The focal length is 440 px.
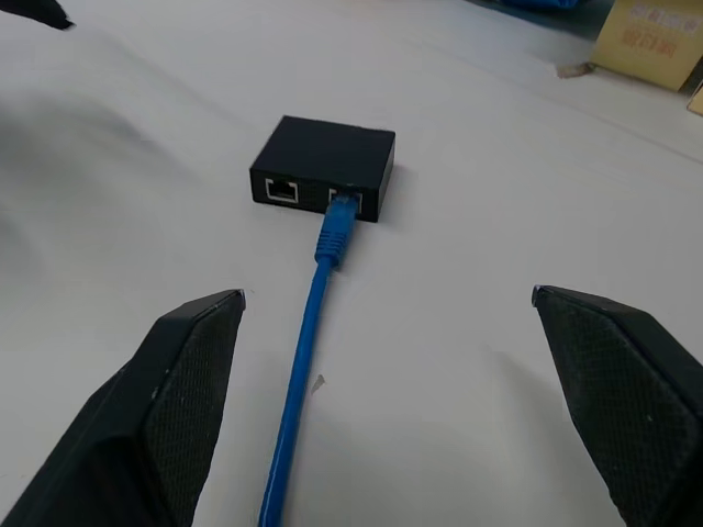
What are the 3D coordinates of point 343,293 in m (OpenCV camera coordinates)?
(-0.001, 0.011, 0.154)

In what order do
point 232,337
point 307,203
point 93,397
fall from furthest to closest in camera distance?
1. point 307,203
2. point 232,337
3. point 93,397

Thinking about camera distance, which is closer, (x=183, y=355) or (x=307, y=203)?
(x=183, y=355)

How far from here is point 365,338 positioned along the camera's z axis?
0.141 m

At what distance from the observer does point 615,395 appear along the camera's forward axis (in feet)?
0.235

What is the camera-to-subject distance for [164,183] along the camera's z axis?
194 mm

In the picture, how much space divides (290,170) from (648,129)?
0.211m

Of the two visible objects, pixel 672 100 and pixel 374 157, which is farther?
pixel 672 100

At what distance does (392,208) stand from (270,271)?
62 mm

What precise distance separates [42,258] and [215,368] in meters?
0.119

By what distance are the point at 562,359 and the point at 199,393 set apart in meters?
0.073

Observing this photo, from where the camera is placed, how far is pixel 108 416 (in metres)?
0.058

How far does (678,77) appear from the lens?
0.274 metres

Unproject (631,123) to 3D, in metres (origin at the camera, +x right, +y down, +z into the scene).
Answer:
(0.166, -0.082, 0.250)

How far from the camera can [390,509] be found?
4.19 inches

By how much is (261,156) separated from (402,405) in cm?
11.8

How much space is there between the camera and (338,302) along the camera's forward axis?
151mm

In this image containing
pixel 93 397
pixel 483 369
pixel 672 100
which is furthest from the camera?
pixel 672 100

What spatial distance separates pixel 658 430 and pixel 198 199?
175 mm

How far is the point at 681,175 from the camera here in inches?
8.42

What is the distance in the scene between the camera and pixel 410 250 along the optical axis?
0.170m

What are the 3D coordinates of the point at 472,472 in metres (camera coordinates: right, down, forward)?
(0.032, 0.053, 0.110)

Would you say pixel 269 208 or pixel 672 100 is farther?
pixel 672 100
